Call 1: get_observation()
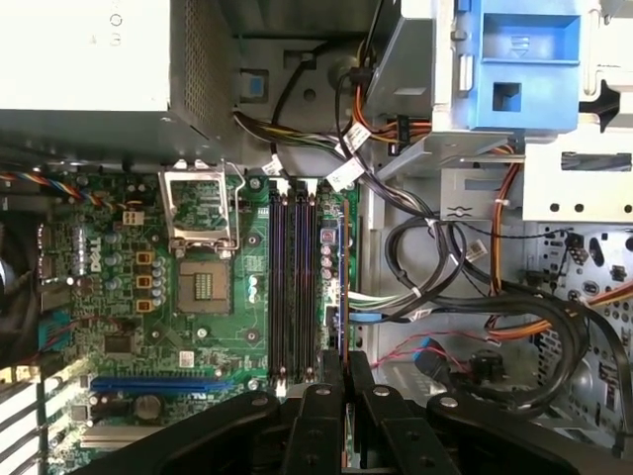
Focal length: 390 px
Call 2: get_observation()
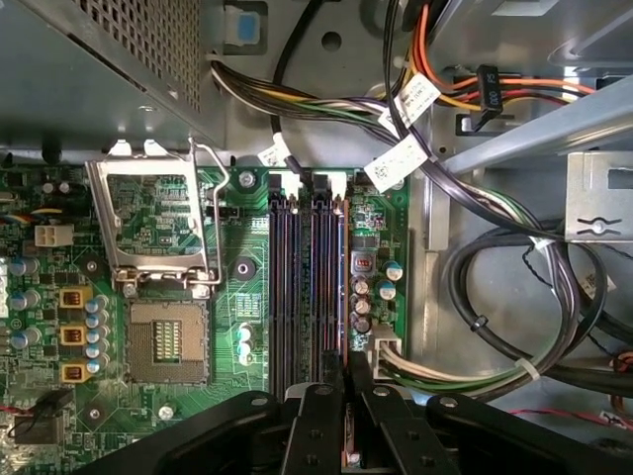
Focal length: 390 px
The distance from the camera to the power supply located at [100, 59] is 8 centimeters.
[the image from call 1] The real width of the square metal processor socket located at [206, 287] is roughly 4 centimeters.
